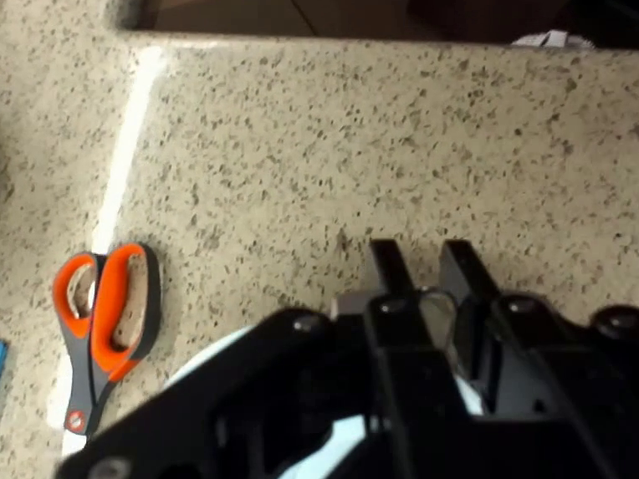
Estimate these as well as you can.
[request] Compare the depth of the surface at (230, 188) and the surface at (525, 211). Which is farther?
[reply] surface at (230, 188)
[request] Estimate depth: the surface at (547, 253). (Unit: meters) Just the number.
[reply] 0.303
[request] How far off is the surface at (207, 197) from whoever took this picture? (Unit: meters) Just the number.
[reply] 0.374
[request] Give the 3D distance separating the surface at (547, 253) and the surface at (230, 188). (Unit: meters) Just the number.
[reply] 0.183
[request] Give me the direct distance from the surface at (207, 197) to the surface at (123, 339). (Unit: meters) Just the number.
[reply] 0.101
